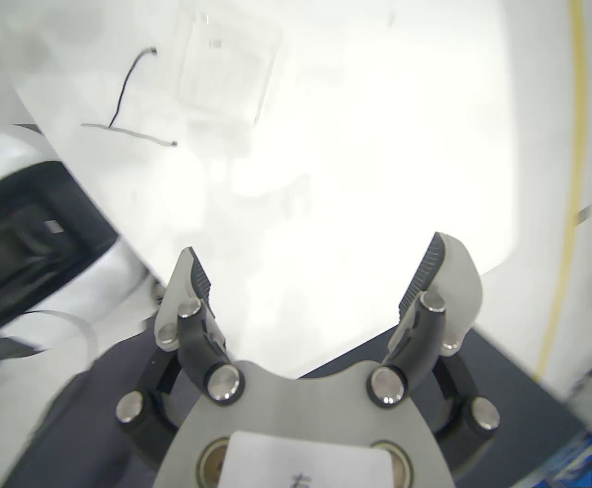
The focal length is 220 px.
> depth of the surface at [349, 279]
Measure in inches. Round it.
15 in
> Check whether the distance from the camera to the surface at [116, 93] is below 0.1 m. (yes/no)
no
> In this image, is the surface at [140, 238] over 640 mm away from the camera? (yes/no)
no
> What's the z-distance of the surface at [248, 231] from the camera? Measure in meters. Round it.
0.30 m
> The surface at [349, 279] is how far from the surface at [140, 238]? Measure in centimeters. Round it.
31 cm
